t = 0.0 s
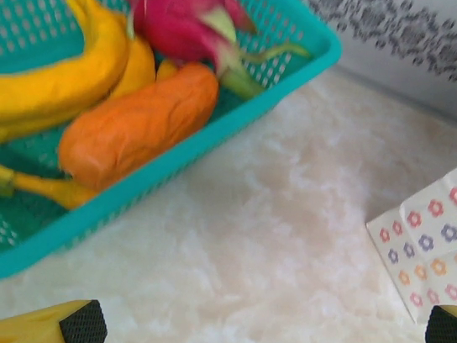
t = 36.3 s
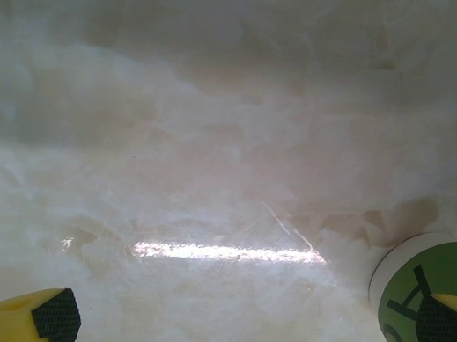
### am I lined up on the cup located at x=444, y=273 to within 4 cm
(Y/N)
N

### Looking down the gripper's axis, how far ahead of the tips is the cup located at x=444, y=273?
about 4.4 cm

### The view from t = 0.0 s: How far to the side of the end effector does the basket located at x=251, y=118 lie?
1.2 cm to the left

